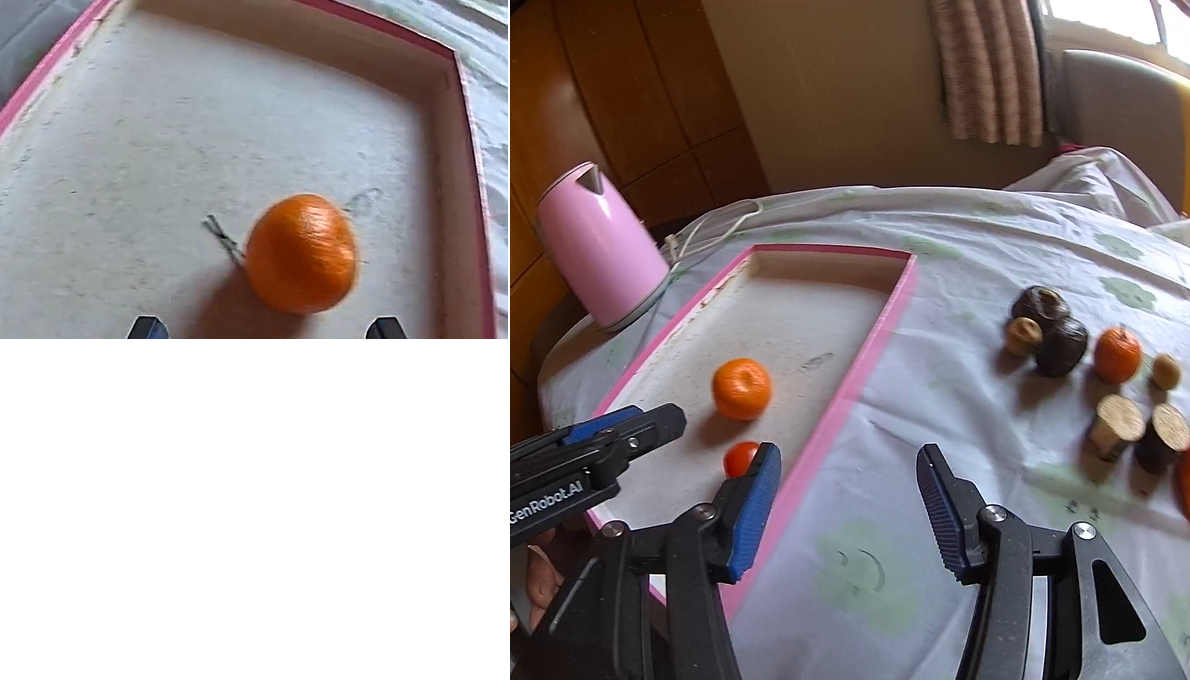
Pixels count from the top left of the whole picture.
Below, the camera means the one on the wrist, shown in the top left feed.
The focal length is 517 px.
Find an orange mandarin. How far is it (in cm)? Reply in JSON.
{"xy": [300, 252], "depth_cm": 15.8}
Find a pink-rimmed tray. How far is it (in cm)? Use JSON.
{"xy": [471, 194], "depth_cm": 21.3}
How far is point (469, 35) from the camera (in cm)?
35.6
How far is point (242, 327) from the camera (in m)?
0.17
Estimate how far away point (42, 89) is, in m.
0.20
